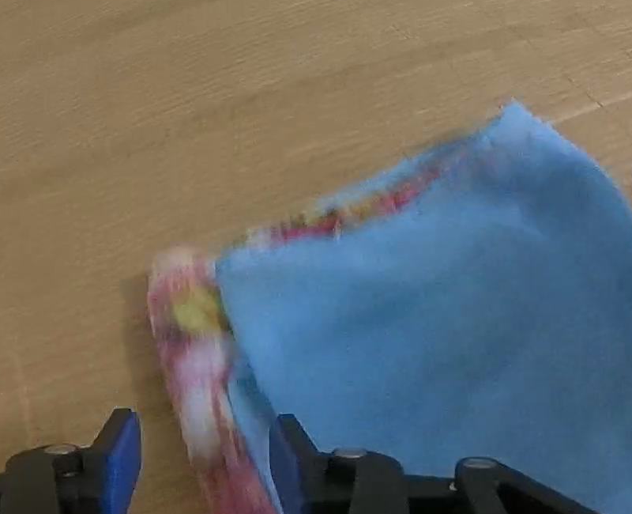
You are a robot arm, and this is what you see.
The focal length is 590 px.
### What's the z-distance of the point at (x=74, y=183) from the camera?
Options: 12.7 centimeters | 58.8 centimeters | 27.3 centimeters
27.3 centimeters

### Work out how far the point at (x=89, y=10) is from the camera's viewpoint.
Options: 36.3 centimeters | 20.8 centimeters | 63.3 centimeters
36.3 centimeters

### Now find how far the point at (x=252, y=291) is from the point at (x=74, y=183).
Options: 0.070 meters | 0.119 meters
0.119 meters

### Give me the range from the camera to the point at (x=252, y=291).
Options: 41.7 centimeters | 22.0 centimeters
22.0 centimeters

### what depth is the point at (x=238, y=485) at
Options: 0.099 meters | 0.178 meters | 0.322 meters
0.178 meters

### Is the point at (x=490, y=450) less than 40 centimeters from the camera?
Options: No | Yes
Yes

